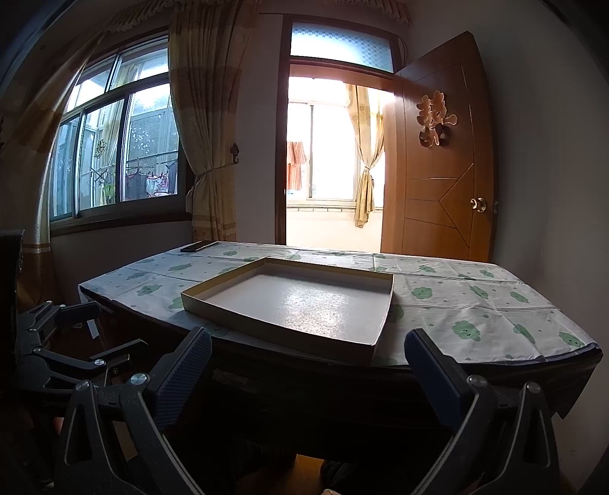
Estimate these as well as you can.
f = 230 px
(1) Of point <393, 301> and point <318, 339>, which lies nearer to the camera?
Solution: point <318, 339>
(2) Find the depth of point <259, 197>.
Solution: 1305 mm
(3) If I'm looking through this camera, how far away is point <240, 93>?
Solution: 1085 mm
(4) Give me the depth of point <410, 90>.
Solution: 1051 mm
(5) Say how far point <410, 90> is from point <393, 301>.
Solution: 1407 mm
(6) What's the camera's distance to point <283, 310>?
Solution: 350 mm
(7) Let me check the distance from point <200, 324> to point <259, 197>.
Solution: 1120 mm
